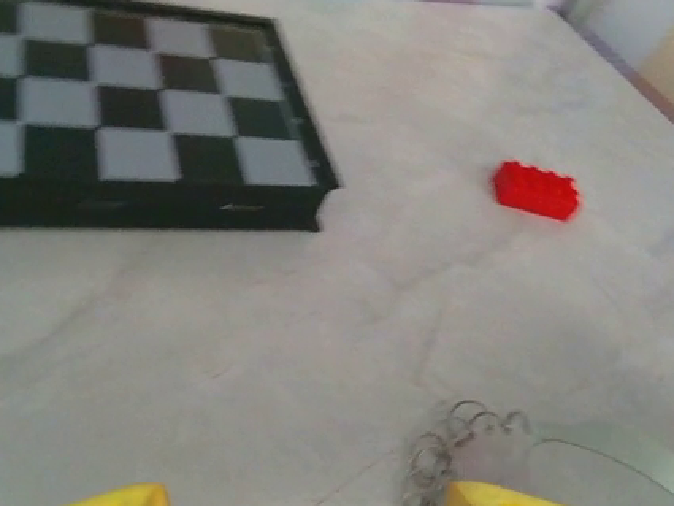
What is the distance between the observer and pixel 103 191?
32.3 centimetres

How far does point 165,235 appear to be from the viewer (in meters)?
0.361

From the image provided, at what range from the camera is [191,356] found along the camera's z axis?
0.315 metres

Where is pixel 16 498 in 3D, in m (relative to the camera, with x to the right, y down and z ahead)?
(-0.132, 0.101, 0.244)

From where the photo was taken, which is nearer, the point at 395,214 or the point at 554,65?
the point at 395,214

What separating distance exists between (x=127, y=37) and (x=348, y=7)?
0.286m

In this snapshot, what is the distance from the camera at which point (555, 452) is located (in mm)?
355

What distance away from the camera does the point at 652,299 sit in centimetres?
48.1

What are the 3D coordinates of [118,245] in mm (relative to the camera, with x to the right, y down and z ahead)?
(-123, -4, 345)

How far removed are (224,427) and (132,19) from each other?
285 mm

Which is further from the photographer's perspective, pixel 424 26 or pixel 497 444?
pixel 424 26

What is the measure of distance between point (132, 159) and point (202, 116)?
0.200 ft

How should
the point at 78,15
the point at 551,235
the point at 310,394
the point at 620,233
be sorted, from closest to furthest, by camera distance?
the point at 310,394
the point at 78,15
the point at 551,235
the point at 620,233

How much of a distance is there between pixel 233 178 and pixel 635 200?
38.8 cm

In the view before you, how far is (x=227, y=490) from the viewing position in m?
0.277

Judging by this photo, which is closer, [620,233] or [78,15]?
[78,15]

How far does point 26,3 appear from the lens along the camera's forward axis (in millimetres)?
393

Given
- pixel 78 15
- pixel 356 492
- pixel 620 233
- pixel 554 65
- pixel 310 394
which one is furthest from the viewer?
pixel 554 65

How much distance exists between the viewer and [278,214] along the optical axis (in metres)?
0.381

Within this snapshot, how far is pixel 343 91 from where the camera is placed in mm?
527

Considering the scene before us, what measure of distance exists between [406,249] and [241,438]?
0.183 meters

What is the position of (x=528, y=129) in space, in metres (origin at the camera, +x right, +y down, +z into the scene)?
(0.176, -0.113, 0.588)

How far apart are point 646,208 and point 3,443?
0.533 m
